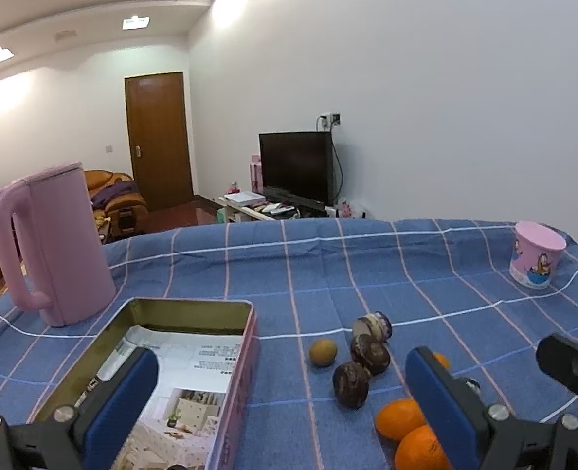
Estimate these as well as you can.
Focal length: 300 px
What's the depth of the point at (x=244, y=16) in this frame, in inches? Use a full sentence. In camera coordinates, the point at (x=244, y=16) has a depth of 89.3 in.
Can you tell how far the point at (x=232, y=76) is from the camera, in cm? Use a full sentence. The point at (x=232, y=76) has a depth from the camera of 273.9 cm.
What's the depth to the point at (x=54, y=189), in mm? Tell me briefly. The depth of the point at (x=54, y=189) is 289 mm.
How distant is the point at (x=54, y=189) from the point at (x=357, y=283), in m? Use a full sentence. The vector from the point at (x=357, y=283) to the point at (x=54, y=189) has a length of 0.435 m.
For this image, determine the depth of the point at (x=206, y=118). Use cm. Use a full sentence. The point at (x=206, y=118) has a depth from the camera of 361.8 cm.
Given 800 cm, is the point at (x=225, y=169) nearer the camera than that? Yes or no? Yes
